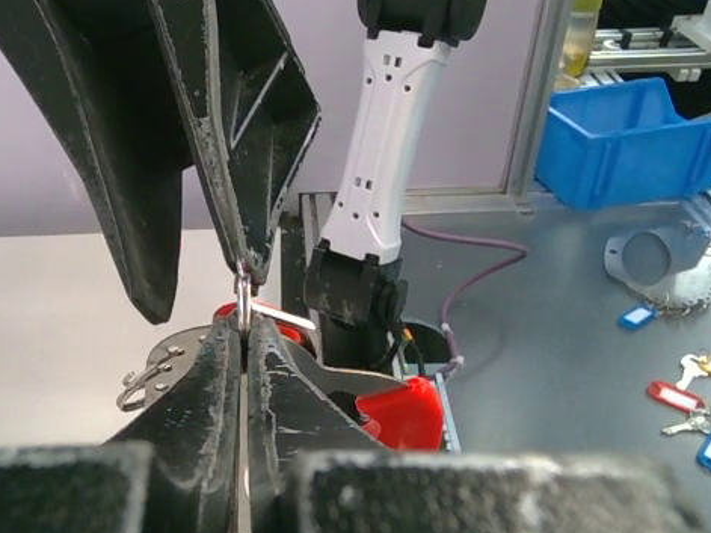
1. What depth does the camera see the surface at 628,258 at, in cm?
84.0 cm
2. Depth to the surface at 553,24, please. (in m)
0.807 m
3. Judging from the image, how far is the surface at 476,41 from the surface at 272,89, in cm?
67.3 cm
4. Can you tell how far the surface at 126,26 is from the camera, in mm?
185 mm
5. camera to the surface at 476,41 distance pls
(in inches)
32.0 in
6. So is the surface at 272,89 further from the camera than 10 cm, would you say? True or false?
true
